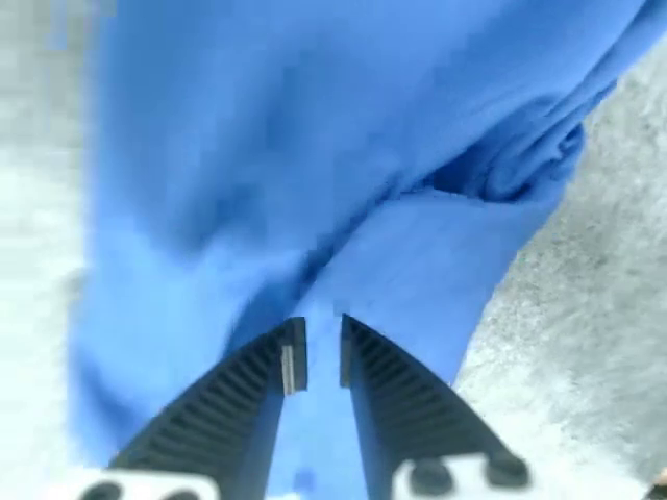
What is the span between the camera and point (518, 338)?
183mm

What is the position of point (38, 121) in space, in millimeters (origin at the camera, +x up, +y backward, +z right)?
(37, -135, -84)

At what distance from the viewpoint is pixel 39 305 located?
6.42 inches

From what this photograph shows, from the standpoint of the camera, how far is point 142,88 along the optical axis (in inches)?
5.11

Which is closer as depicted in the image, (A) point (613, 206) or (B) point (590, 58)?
(B) point (590, 58)

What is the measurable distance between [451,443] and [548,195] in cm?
9.8

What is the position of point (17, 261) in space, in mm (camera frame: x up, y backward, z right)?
(-3, -155, -103)

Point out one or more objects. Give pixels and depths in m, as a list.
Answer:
- shirt (313, 134): 0.133 m

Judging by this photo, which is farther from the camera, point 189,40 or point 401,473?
point 189,40

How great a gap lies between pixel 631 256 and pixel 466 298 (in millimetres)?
63

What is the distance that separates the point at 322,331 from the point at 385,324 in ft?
0.07

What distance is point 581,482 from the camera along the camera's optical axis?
215 mm

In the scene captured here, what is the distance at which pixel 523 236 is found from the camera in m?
0.16

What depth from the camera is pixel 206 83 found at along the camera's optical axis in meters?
0.13

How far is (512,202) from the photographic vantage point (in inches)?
5.72

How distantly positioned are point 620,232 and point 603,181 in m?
0.02

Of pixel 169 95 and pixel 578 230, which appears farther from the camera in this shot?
pixel 578 230

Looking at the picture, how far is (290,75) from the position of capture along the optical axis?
13.2cm
